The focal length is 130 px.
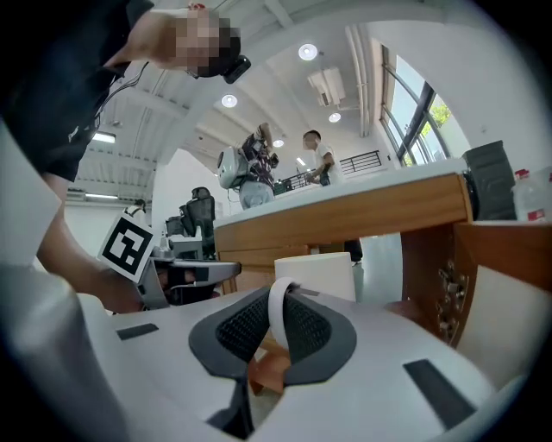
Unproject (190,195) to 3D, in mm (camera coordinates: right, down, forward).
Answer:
(-2351, -752, 3134)

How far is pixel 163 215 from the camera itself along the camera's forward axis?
91.37 inches

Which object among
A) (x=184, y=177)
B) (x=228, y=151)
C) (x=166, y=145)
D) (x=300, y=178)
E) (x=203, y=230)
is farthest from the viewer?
(x=300, y=178)

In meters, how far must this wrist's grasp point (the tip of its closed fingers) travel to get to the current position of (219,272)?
0.100

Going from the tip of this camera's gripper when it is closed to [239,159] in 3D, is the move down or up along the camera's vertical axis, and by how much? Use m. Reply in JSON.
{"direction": "up", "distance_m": 0.628}

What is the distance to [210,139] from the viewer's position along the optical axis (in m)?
5.340

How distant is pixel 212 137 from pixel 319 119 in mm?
5078

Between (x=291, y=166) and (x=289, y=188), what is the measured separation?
1379 millimetres

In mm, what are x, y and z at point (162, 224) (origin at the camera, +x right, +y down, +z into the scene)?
(-2435, 35, 2266)

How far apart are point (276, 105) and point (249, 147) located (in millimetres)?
5185

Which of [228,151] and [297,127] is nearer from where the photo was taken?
[228,151]

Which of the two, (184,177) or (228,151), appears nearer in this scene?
(228,151)

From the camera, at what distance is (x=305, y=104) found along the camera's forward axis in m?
4.115

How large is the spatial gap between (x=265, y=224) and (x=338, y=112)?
21.875ft

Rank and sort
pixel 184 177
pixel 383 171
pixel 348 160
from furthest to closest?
pixel 348 160, pixel 383 171, pixel 184 177

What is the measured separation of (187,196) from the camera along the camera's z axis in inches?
120.02

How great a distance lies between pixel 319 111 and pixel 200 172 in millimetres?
5313

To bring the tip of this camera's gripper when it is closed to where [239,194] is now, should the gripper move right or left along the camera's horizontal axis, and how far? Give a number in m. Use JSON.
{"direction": "left", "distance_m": 0.344}

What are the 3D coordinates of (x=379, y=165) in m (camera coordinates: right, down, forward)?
(4.481, -2.519, 4.546)

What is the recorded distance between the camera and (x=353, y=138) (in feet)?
16.574

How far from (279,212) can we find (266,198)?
921 mm

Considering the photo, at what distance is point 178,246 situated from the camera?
853 millimetres

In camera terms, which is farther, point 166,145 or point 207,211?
point 166,145

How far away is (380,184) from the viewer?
0.165 metres

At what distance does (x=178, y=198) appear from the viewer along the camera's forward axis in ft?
9.092

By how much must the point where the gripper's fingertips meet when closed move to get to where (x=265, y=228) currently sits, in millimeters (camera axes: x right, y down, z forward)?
(-17, -42, 166)

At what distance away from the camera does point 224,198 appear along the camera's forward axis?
4.562m
